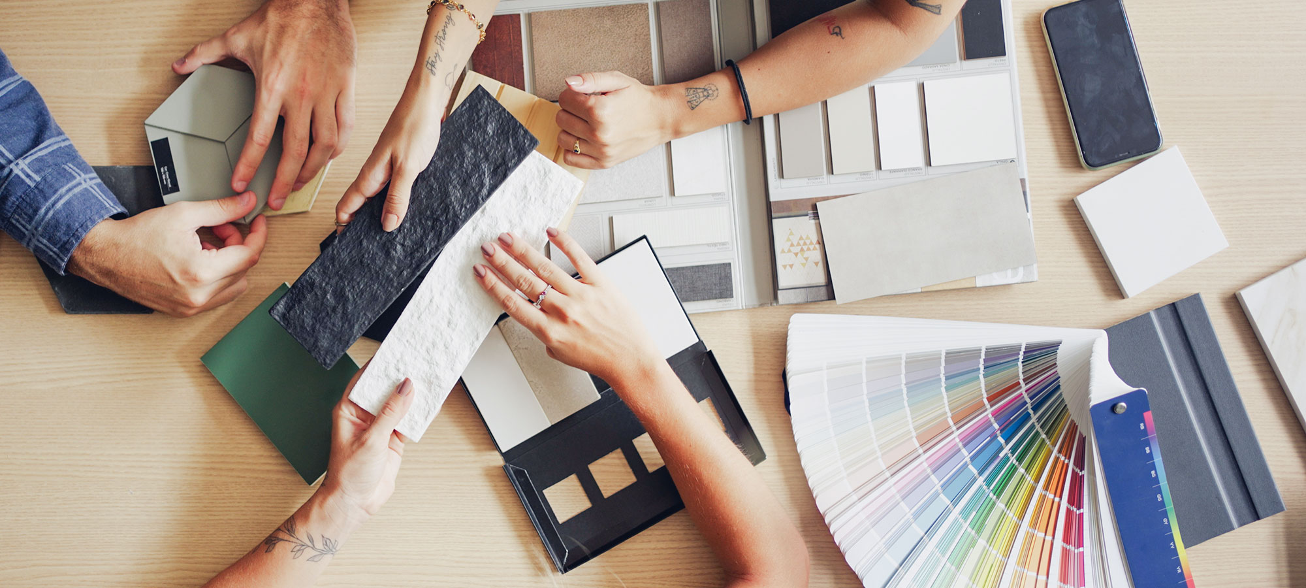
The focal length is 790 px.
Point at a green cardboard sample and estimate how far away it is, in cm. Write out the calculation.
Position in the image: (281, 385)
Opposite edges: (239, 323), (325, 472)
Apparent size = √((325 - 239)² + (472 - 323)²) = 172 px
Physical size ≈ 15.2 cm
Depth = focal length · physical size / apparent size = 790 · 15.2 / 172 = 69.8 cm
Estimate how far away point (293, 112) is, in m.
0.695
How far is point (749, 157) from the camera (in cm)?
72.9
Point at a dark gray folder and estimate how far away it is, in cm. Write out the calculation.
Position in the image: (1195, 419)
Opposite edges: (1156, 310), (1237, 526)
Apparent size = √((1237 - 1156)² + (526 - 310)²) = 231 px
Physical size ≈ 20.4 cm
Depth = focal length · physical size / apparent size = 790 · 20.4 / 231 = 69.8 cm
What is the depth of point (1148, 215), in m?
0.718
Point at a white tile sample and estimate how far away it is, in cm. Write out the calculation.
Position in the image: (461, 295)
Opposite edges: (372, 413), (550, 162)
Apparent size = √((550 - 372)² + (413 - 162)²) = 308 px
Physical size ≈ 25.8 cm
Depth = focal length · physical size / apparent size = 790 · 25.8 / 308 = 66.2 cm
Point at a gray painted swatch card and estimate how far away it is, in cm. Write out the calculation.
Position in the image: (926, 231)
Opposite edges: (827, 252), (1025, 213)
Apparent size = √((1025 - 827)² + (252 - 213)²) = 202 px
Physical size ≈ 18.2 cm
Depth = focal length · physical size / apparent size = 790 · 18.2 / 202 = 71.2 cm
